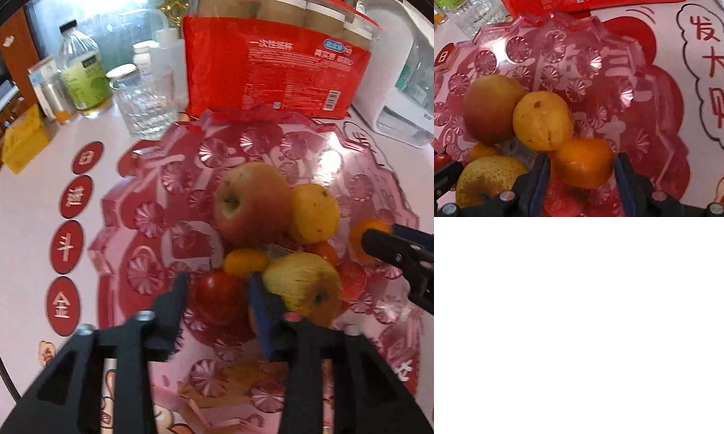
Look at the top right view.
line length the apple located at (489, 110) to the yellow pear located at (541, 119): 4.9 centimeters
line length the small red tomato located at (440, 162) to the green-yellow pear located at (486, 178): 6.2 centimeters
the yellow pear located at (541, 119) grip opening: 5.1 centimeters
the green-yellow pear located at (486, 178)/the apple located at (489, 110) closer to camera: the green-yellow pear
